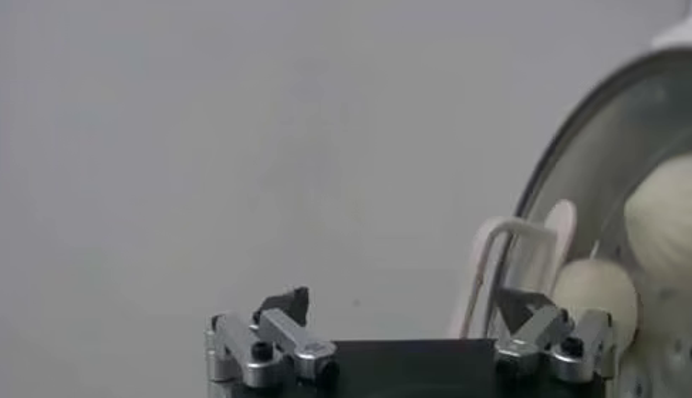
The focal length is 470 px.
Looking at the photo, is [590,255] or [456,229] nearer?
[590,255]

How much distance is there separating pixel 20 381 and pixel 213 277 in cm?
24.9

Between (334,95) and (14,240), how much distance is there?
41.4 cm

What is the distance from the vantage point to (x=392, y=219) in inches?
22.50

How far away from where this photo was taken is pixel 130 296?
0.573 m

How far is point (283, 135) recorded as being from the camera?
22.68 inches

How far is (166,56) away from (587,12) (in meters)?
0.537

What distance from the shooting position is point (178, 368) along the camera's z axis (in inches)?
22.50

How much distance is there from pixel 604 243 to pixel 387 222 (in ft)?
0.885

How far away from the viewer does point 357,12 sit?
0.581m

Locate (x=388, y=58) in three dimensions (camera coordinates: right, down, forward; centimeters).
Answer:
(5.4, -17.5, 57.8)

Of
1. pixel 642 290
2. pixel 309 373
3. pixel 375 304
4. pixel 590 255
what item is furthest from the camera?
pixel 375 304

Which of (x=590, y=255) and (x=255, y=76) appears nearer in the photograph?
(x=590, y=255)

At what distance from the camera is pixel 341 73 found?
0.578 m

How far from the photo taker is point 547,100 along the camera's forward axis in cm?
57.3

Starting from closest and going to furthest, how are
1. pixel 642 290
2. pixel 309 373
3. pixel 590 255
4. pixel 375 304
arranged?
pixel 309 373 → pixel 642 290 → pixel 590 255 → pixel 375 304

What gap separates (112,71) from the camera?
0.579 m

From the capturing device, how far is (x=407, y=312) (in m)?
0.568

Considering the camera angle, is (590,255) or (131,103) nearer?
(590,255)

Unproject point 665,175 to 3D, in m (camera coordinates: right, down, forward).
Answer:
(0.176, -0.013, 0.243)

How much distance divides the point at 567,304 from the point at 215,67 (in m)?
0.472

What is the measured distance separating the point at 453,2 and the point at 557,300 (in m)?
0.412

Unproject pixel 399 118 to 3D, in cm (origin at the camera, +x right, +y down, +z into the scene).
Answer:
(6.8, -10.0, 57.5)
